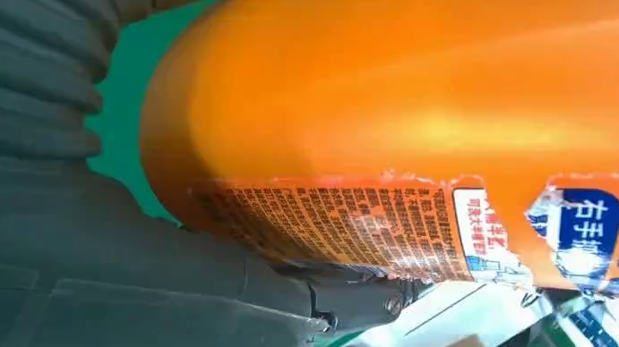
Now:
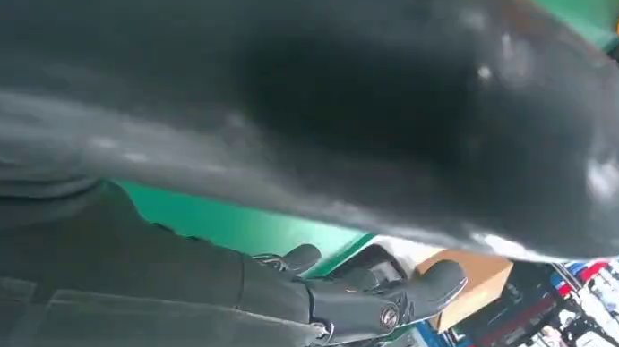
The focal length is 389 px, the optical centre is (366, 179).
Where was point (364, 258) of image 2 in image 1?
out of view
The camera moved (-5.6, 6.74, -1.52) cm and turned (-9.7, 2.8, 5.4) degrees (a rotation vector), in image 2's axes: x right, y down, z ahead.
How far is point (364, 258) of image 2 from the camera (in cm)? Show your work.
Same point in image 1: out of view, so can't triangulate
Depth ≈ 74.8 cm
